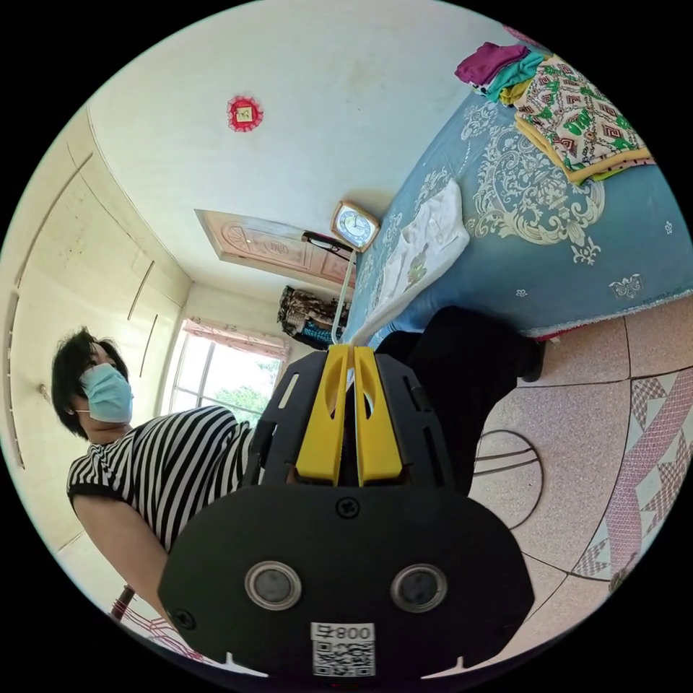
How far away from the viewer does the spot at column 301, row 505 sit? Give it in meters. 0.04 metres
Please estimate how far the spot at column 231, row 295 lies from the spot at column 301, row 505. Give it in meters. 4.58 metres
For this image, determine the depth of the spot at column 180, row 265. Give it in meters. 2.98 metres
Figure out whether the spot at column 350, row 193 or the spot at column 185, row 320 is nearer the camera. The spot at column 350, row 193
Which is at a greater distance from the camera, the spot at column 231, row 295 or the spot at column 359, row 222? The spot at column 231, row 295
